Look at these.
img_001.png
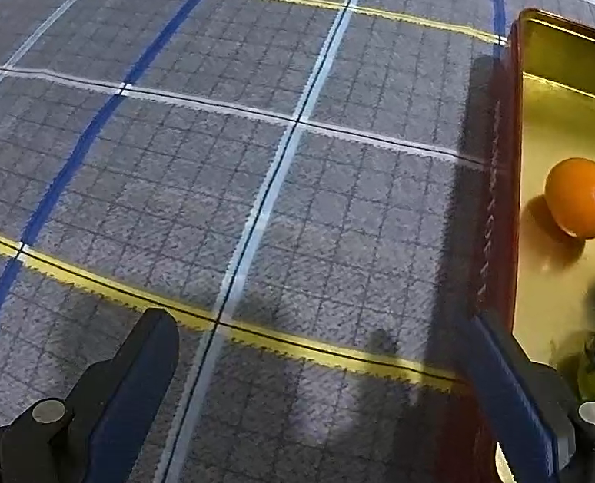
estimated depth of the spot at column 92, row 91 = 24 cm.
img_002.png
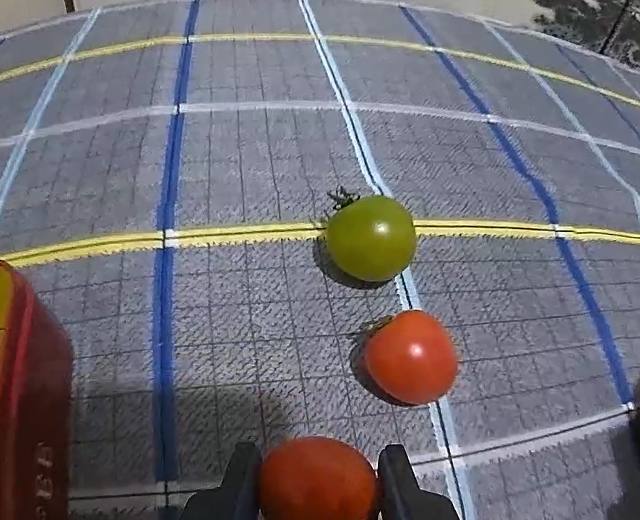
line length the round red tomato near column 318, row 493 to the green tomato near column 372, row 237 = 10 cm.
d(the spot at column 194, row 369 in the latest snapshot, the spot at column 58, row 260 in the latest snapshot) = 9 cm.
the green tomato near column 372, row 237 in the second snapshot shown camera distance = 17 cm.
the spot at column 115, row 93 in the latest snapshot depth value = 26 cm.
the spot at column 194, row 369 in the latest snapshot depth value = 16 cm.
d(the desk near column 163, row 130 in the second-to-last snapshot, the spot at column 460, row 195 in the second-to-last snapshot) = 15 cm.
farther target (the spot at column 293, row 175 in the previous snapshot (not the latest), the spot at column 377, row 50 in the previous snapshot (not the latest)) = The spot at column 377, row 50 in the previous snapshot (not the latest).
